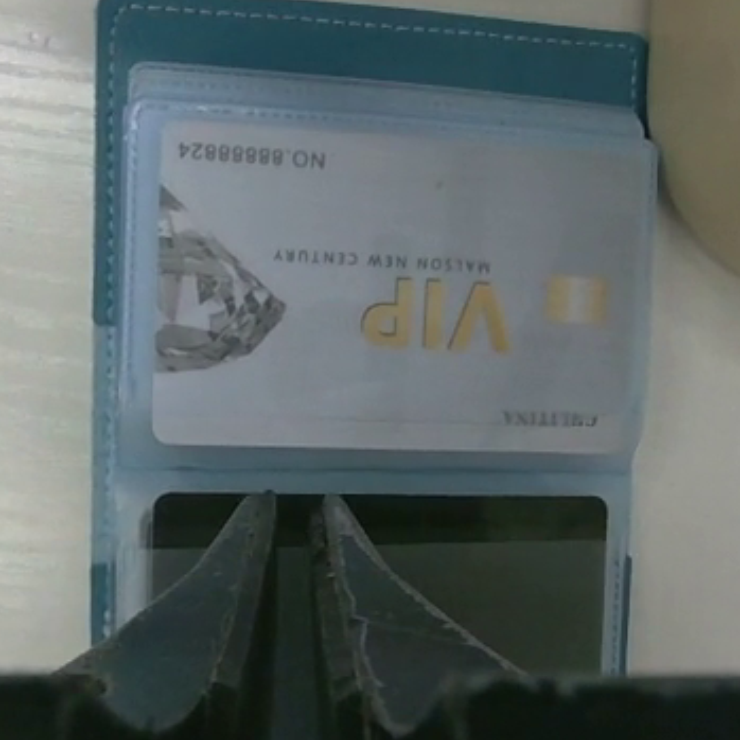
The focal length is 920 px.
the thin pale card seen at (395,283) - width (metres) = 0.055
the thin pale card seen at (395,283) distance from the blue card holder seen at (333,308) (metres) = 0.012
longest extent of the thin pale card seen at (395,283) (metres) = 0.086
